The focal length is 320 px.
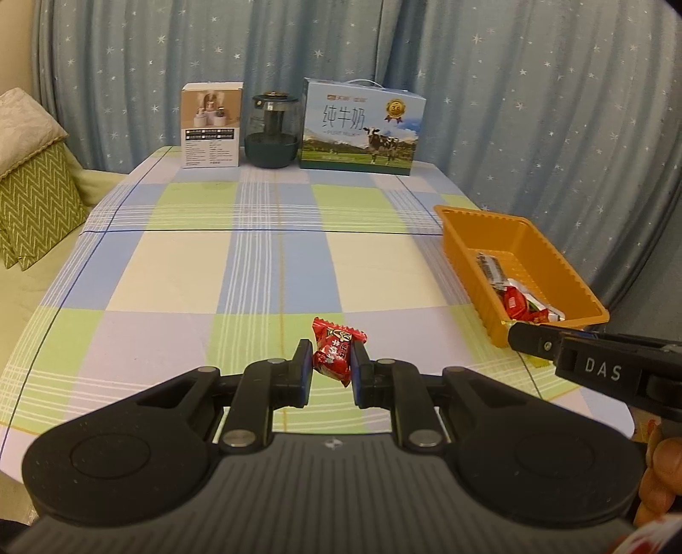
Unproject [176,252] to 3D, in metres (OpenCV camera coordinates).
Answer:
(-0.223, -0.025, 0.416)

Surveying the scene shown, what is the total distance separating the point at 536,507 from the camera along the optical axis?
34mm

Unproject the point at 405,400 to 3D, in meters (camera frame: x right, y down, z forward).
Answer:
(0.019, 0.034, 0.077)

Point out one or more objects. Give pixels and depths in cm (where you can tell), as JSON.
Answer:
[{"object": "small white carton", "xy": [212, 126], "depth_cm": 60.2}, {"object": "milk box", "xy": [362, 128], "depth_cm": 66.7}, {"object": "orange tray", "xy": [541, 239], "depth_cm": 47.4}, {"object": "red candy", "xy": [337, 354], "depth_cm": 14.6}, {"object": "dark glass jar", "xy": [273, 132]}, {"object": "pleated blue curtain", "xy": [512, 85], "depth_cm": 72.1}]

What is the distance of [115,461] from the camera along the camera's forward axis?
0.043m

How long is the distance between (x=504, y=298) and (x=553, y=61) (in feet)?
2.683

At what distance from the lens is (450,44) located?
2.278ft

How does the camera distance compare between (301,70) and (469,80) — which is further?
(301,70)

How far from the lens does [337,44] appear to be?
70.2cm

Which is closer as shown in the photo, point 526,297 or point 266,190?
point 526,297

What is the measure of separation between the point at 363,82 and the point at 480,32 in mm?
405

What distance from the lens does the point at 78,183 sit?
0.956m

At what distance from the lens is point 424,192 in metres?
0.689

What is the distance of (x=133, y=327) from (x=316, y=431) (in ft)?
0.755

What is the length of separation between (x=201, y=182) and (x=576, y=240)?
124.8 centimetres

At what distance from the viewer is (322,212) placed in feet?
1.808

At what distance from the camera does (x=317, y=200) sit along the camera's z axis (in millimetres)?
582

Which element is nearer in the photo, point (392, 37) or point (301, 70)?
point (392, 37)
